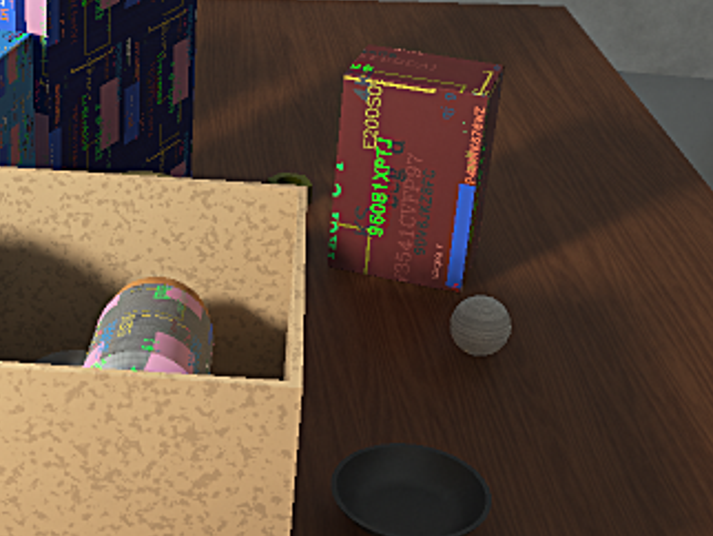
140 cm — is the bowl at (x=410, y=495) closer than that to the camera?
yes

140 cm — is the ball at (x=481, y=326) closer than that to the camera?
yes

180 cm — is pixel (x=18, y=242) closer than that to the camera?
yes

